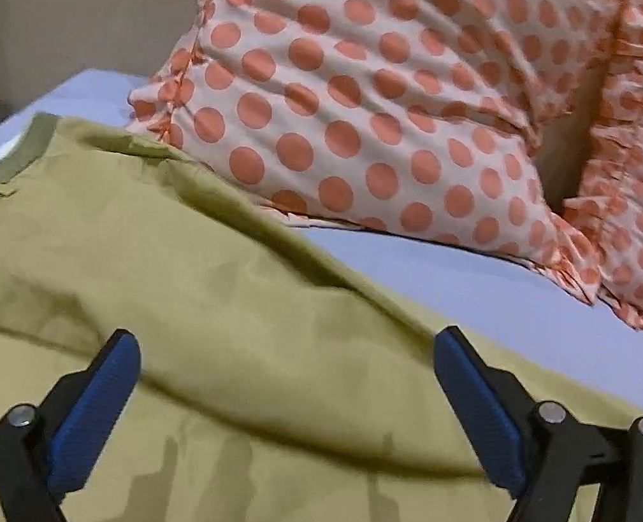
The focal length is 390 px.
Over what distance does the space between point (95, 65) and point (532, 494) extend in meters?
0.597

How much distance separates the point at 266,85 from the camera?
0.285 m

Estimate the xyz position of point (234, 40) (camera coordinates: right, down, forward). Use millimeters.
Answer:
(-70, -182, 282)

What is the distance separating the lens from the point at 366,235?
324 millimetres

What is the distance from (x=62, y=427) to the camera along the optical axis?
64 millimetres

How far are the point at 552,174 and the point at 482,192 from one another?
0.825 feet

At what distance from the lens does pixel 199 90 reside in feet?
0.946

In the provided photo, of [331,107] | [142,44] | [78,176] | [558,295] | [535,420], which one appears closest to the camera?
[535,420]

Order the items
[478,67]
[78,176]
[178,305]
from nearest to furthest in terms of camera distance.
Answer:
[178,305]
[78,176]
[478,67]

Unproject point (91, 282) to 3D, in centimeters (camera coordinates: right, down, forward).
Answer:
(-10.9, 1.2, 16.4)

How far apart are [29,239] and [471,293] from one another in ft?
1.065

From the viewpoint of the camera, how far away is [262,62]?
28.2 cm

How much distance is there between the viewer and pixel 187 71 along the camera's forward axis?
0.991 feet

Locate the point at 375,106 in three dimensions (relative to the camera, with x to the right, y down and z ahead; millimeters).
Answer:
(46, -124, 299)

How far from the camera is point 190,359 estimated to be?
169 mm

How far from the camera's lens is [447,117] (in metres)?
0.325

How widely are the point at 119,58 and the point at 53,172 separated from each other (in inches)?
11.92

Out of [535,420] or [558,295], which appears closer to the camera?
[535,420]

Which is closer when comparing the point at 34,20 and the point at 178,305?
the point at 178,305

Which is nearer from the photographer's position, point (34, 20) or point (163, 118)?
point (163, 118)

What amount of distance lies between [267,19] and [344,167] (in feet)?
0.469

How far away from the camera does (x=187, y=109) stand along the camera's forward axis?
290 millimetres

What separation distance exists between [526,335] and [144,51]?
537mm
